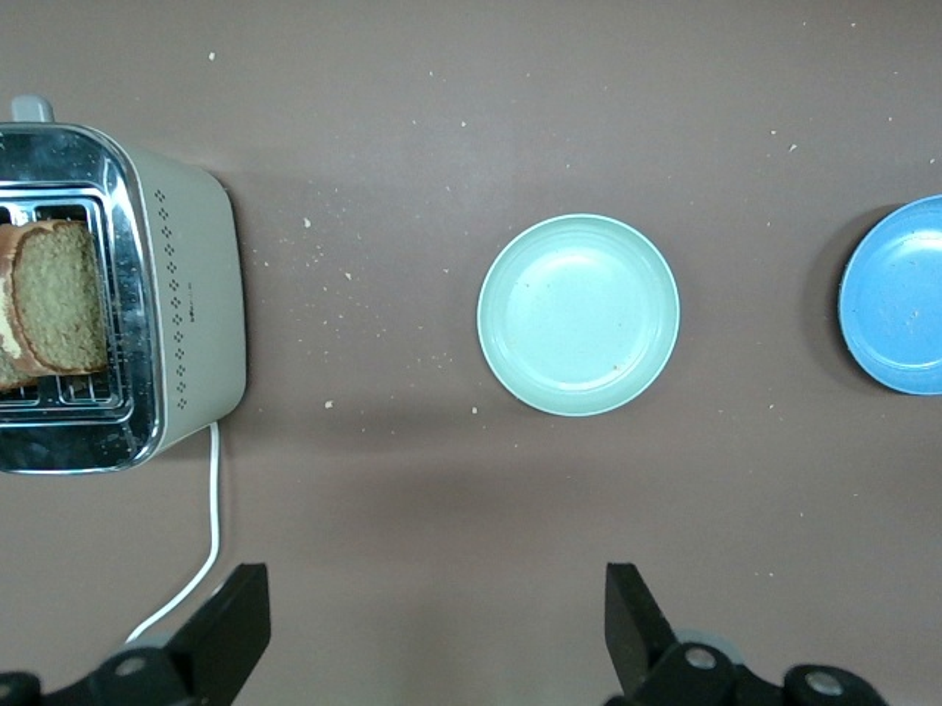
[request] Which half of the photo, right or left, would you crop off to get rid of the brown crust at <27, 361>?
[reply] left
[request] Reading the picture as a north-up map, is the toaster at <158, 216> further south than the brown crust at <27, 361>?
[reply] no
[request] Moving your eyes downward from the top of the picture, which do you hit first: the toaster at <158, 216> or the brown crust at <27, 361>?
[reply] the toaster
